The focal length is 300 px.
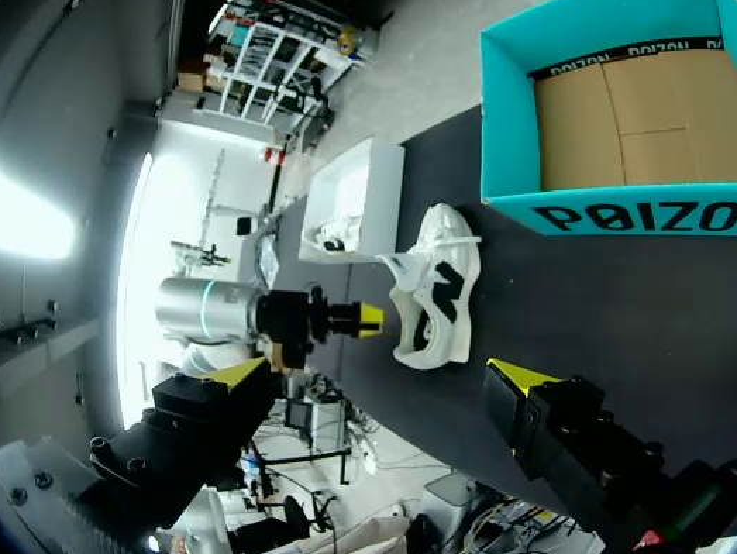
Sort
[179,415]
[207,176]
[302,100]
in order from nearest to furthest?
[179,415] → [302,100] → [207,176]

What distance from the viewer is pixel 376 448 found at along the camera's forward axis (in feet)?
6.094

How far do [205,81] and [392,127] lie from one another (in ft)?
11.898

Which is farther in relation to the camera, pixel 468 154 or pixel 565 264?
pixel 468 154

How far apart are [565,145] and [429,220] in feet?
0.893

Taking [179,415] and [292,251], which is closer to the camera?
[179,415]

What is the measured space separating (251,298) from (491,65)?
0.488 meters

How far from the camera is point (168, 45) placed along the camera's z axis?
8.615 ft

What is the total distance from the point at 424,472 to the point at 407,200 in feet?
5.124

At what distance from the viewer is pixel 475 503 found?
0.894 metres

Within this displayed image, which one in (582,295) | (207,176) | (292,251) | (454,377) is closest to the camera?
(582,295)

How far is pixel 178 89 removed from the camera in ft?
12.196

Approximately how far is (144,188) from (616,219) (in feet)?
17.838

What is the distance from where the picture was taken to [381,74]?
2.528 metres

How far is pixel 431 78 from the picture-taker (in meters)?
1.846

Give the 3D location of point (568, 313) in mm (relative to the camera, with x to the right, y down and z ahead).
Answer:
(270, 54, 338)

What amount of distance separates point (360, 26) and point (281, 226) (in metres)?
2.849

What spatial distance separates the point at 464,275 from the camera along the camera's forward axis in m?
0.460

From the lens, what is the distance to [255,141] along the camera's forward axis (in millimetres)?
4578

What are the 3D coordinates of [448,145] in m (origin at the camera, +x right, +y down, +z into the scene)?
(0.168, -0.275, 0.571)

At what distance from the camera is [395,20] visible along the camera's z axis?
7.998 ft

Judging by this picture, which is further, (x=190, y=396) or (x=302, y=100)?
(x=302, y=100)

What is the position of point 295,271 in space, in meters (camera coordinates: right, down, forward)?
(-0.319, -0.023, 1.274)
